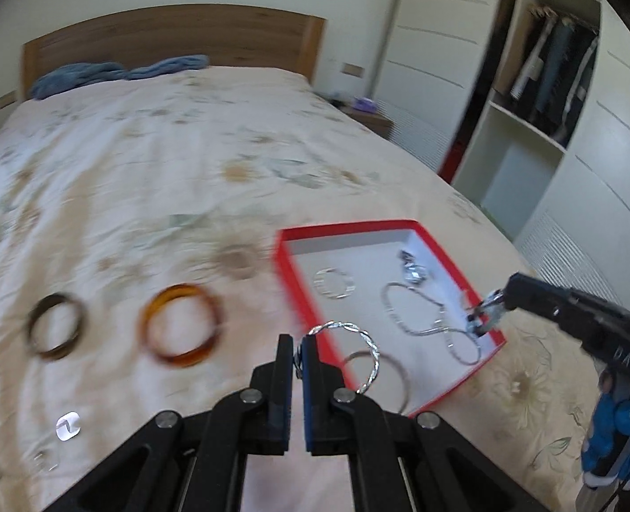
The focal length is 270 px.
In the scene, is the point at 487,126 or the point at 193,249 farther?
the point at 487,126

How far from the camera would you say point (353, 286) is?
11.52 inches

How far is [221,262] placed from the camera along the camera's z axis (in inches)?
10.75

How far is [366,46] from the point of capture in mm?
1520

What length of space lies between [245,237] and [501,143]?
176.4 cm

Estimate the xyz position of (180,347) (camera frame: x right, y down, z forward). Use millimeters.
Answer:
(-110, 75, 197)

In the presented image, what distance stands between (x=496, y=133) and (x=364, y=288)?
159.1cm

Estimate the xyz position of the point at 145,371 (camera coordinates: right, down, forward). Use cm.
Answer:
(-13.6, 9.3, 17.5)

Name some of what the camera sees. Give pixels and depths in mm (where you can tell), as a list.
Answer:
- floral bedspread (146,171): 375 mm
- red box (286,256): 252 mm
- amber bangle (182,325)
- twisted silver bangle (366,354)
- dark brown bangle (55,327)
- wardrobe (542,105)

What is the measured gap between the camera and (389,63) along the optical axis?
1.522m

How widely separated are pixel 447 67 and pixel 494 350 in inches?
62.73

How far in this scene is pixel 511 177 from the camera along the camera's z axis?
1.435 metres

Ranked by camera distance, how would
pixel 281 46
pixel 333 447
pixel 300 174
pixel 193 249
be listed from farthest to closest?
1. pixel 281 46
2. pixel 300 174
3. pixel 193 249
4. pixel 333 447

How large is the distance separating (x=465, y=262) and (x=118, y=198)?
0.524 metres

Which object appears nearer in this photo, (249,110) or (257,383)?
(257,383)

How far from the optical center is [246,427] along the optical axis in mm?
66

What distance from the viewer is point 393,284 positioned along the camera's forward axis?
31.4cm

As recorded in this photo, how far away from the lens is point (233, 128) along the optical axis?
590 millimetres
